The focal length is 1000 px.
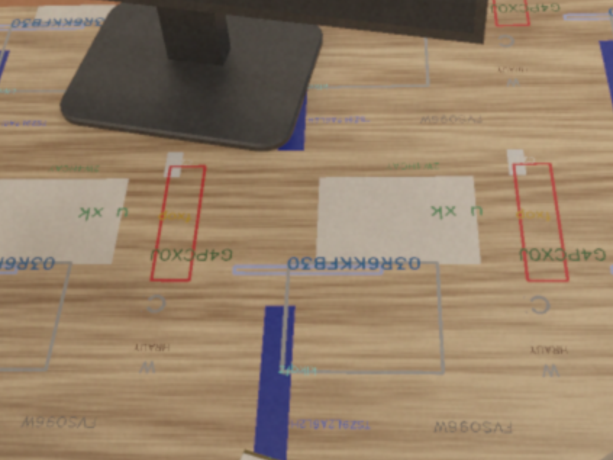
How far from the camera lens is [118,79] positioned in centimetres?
92.2

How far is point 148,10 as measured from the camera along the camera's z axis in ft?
3.213

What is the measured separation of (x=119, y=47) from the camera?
949mm

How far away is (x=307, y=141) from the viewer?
87.5 cm

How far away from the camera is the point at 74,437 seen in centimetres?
71.6

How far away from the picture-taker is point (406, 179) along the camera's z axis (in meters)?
0.842

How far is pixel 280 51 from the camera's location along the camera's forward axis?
0.932 meters

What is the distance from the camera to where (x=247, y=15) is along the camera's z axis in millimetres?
853
